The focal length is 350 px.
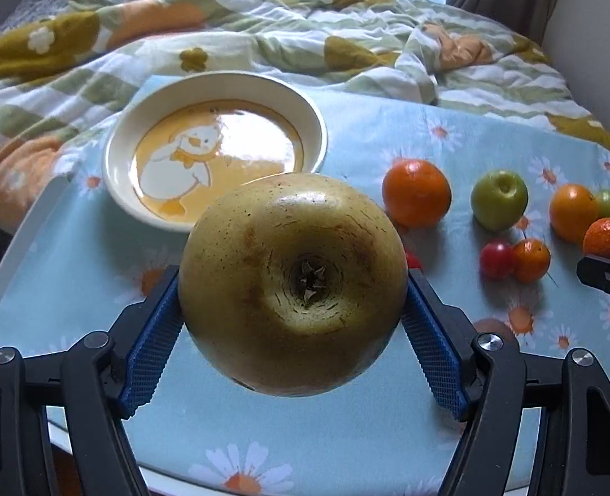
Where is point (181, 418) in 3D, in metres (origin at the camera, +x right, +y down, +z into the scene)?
(-0.076, 0.114, 0.196)

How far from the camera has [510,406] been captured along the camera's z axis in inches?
2.20

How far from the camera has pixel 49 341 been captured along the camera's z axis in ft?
0.680

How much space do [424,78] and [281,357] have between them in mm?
688

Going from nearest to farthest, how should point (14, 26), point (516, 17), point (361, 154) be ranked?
point (361, 154) → point (14, 26) → point (516, 17)

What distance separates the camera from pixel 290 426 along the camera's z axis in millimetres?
201

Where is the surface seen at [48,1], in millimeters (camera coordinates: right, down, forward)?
(-958, -841, 769)

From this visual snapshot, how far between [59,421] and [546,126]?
2.836 feet

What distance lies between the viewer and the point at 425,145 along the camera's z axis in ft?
1.104

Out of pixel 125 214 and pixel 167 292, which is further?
pixel 125 214

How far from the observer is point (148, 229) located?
10.47 inches

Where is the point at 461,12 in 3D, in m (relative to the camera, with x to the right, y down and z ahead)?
(0.602, -0.836, 0.978)

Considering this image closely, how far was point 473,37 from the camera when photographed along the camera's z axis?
2.632 ft

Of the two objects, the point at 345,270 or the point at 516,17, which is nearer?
the point at 345,270

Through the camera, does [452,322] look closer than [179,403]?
Yes

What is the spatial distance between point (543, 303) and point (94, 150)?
1.474ft

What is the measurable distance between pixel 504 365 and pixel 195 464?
0.193m

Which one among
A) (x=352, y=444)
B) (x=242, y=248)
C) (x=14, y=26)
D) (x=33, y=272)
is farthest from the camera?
(x=14, y=26)

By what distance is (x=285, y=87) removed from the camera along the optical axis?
1.039 ft

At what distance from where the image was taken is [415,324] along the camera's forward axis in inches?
3.90

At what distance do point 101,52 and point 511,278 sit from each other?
3.034 feet

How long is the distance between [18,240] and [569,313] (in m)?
0.464

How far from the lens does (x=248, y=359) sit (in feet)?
0.272
